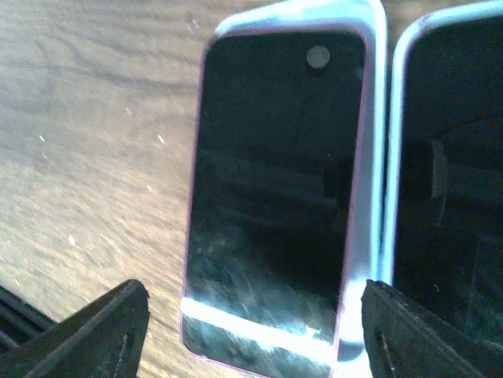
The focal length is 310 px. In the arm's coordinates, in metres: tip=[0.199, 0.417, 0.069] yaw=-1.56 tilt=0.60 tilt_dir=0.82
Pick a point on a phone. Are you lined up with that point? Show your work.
Phone: pixel (284, 232)
Spot straight below the gripper: (291, 271)
Offset right in the image: about -0.003 m
Offset up in the image: about 0.015 m
Image right, in the arm's axes = (cos(yaw), sin(yaw)) = (cos(-1.56), sin(-1.56)) = (0.011, -1.000)
Image up, in the arm's axes = (-sin(yaw), cos(yaw)) = (1.000, 0.011)
Move = offset right * image right + offset up * image up = -0.003 * (0.011, -1.000) + 0.015 * (1.000, 0.011) = (0.015, 0.003) m
Target = tip + move = (0.199, 0.417) + (0.015, 0.003) = (0.214, 0.420) m
Distance to move = sqrt(0.015^2 + 0.003^2) = 0.015 m
Lined up (within 0.02 m)? 0.015 < 0.02, so yes
